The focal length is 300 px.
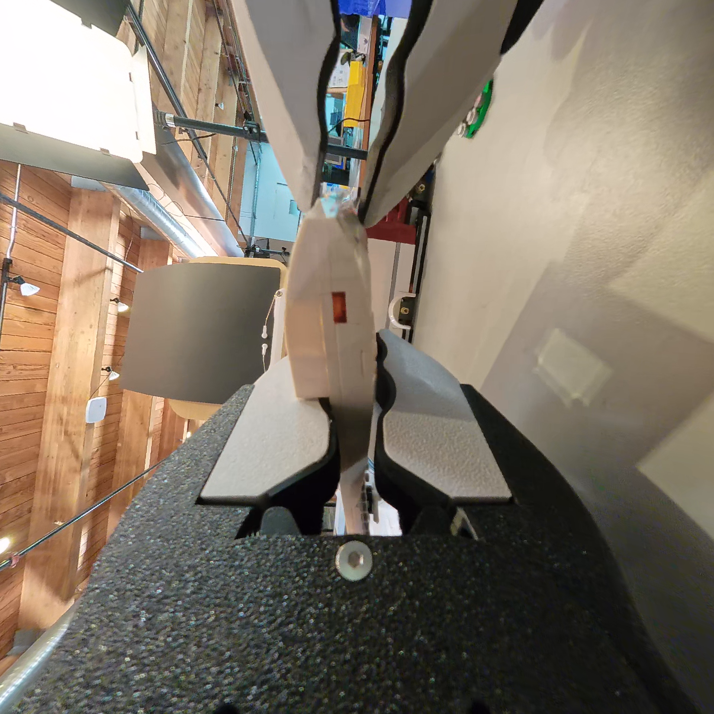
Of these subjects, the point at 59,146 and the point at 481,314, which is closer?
the point at 481,314

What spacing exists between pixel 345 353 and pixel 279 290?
0.565m

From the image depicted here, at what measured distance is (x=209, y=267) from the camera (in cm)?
62.4

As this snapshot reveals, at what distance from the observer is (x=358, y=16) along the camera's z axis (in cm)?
203.7

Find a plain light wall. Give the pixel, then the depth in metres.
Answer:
[579, 231], 0.106 metres

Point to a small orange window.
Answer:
(339, 307)

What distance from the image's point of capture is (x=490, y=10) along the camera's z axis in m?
0.071

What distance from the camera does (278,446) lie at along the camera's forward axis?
0.243ft

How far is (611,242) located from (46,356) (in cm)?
417.1

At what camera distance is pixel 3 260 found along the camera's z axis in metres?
2.426

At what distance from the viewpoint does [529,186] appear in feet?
0.440

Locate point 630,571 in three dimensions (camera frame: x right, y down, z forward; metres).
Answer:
(0.073, 0.058, 0.080)

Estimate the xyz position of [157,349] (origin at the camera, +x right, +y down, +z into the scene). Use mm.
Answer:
(-439, -18, 661)

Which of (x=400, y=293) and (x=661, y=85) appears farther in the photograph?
(x=400, y=293)

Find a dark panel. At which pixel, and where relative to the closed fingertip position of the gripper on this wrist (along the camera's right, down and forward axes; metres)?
(201, 328), offset (-0.324, -0.050, 0.481)

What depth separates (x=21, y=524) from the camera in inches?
110.21

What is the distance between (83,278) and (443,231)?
4033 mm

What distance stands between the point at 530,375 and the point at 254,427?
109mm

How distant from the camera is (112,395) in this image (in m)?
3.869

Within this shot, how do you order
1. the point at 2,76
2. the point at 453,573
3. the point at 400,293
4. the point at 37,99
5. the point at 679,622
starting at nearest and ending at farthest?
the point at 453,573 → the point at 679,622 → the point at 400,293 → the point at 2,76 → the point at 37,99
